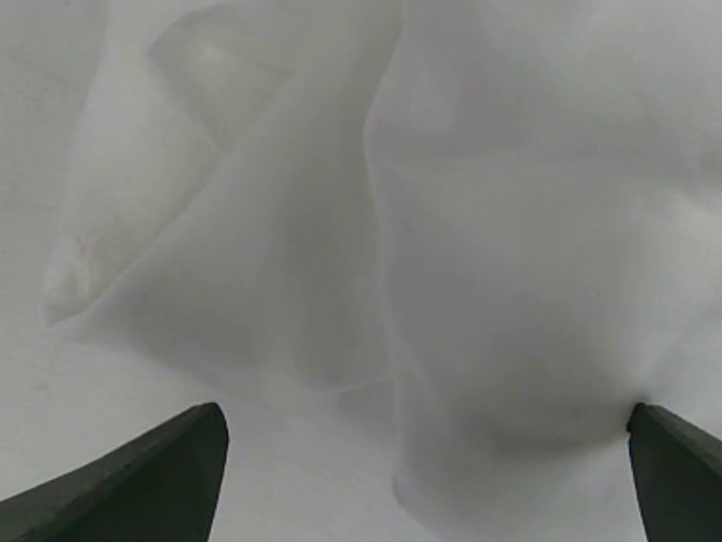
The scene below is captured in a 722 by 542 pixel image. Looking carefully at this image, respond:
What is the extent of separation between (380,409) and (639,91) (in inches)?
4.24

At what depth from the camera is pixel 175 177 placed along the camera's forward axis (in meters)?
0.188

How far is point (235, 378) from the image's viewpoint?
206mm

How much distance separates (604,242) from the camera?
142 millimetres

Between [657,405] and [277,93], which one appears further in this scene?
[277,93]

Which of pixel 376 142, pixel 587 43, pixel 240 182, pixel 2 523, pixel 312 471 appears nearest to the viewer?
pixel 2 523

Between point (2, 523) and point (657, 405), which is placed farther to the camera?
point (657, 405)

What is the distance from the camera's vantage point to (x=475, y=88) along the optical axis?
0.142 metres

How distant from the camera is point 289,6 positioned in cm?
16.4

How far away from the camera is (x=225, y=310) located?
0.628 ft

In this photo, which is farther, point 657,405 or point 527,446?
point 527,446

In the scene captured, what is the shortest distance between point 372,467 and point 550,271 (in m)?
0.093

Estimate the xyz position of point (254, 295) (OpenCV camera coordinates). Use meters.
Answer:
(-0.026, 0.006, 0.188)

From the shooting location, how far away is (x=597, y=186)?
14.1 cm

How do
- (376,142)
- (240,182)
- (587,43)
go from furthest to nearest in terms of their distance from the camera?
(240,182) → (376,142) → (587,43)

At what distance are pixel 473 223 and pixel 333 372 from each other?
0.066 metres

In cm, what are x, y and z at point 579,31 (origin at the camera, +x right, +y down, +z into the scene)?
(3.9, -4.2, 13.4)

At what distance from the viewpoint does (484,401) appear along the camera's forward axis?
0.159 meters

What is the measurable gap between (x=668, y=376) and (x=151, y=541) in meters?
0.102

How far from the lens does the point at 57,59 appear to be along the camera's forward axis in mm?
187

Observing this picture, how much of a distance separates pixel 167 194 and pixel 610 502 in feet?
0.417

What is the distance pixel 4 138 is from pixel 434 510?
14.0cm

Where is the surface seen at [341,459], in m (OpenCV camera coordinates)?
(-0.005, 0.053, 0.213)
